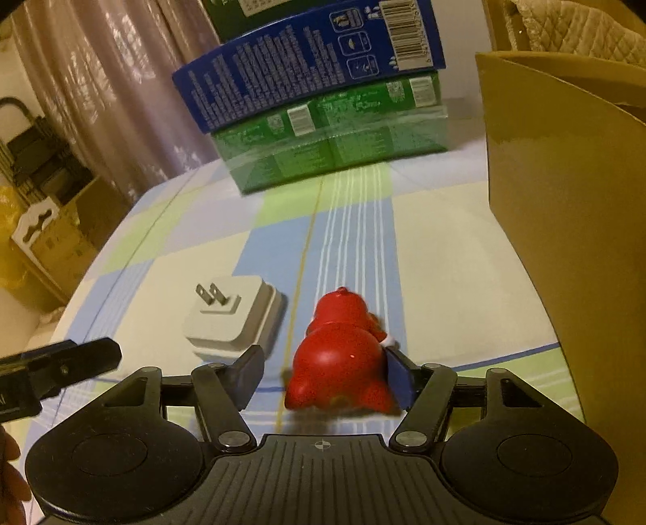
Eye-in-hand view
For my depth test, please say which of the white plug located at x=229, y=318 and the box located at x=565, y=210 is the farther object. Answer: white plug
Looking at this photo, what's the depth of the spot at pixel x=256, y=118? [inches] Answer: 11.6
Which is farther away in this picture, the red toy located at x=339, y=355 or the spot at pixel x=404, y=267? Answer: spot at pixel x=404, y=267
